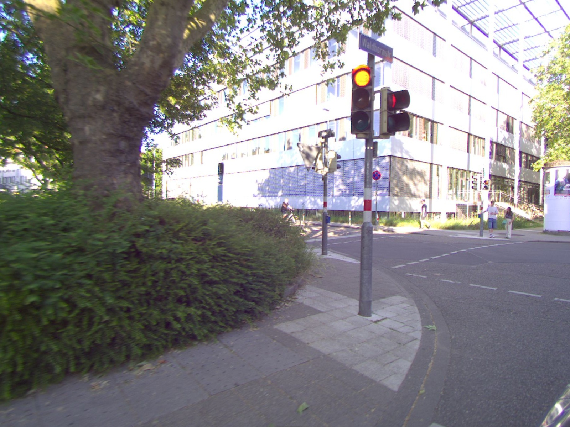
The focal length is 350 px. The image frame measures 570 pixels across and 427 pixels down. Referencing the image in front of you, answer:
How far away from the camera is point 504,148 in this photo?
4244 cm

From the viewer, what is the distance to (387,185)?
2762 centimetres

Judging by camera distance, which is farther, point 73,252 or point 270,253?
point 270,253

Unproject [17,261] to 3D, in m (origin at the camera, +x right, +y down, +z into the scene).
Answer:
(-1.94, 0.33, 2.63)

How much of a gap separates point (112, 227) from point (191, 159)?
5540cm

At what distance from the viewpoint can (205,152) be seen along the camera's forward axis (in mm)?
52712

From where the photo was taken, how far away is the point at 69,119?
368cm

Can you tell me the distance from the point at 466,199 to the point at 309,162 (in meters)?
31.6

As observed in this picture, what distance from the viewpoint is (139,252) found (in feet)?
10.7

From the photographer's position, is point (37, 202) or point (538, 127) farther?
point (538, 127)

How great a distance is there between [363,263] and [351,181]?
22.4m

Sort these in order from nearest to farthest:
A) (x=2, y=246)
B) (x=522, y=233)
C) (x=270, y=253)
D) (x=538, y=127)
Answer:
(x=2, y=246) → (x=270, y=253) → (x=522, y=233) → (x=538, y=127)

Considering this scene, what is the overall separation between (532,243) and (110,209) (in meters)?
15.3

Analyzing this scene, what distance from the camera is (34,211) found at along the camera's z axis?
303 cm

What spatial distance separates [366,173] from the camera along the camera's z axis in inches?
1150

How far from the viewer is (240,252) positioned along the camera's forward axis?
3.93 metres

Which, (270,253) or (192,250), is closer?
(192,250)

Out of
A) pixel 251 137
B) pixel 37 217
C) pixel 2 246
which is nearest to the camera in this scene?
pixel 2 246

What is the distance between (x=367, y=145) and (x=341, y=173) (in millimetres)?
3539

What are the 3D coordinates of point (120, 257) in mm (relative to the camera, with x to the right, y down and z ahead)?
(-1453, 372, 3188)

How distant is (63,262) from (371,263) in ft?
23.9

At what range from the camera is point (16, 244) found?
289cm

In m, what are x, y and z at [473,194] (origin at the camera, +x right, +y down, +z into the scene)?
(20.76, -2.07, 38.32)
